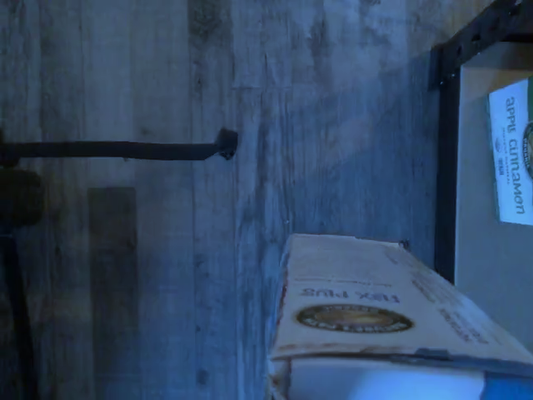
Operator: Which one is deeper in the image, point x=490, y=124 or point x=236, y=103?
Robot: point x=236, y=103
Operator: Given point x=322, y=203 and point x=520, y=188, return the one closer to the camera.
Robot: point x=520, y=188
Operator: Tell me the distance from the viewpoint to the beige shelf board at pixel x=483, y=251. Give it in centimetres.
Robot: 49.5
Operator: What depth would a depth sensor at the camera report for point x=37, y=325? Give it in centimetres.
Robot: 58.5
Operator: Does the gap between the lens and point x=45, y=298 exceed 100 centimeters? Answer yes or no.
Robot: no
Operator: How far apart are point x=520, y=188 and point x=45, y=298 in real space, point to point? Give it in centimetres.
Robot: 51.3
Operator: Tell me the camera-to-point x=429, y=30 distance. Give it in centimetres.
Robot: 56.9
